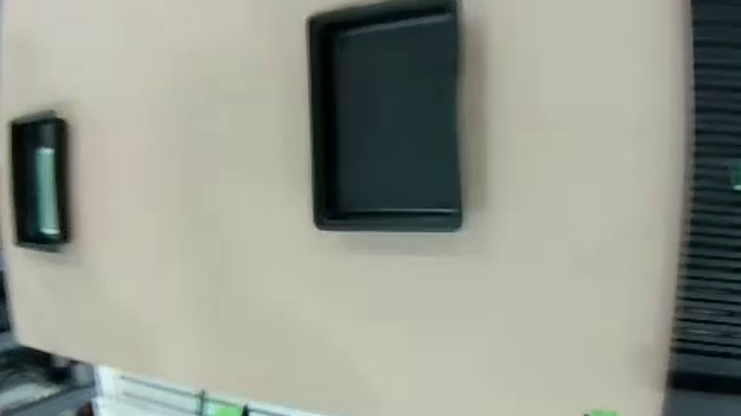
**Question:** Please work out how wide the tray at (x=383, y=58) is. Tell me briefly.
**Answer:** roughly 125 mm

**Question:** Longest side of the tray at (x=383, y=58) — how long? Tell me briefly.
**Answer:** It measures roughly 189 mm.

**Question:** Give the depth of the tray at (x=383, y=58) relative to the camera. Tell me briefly.
**Answer:** Roughly 500 mm from the viewpoint.

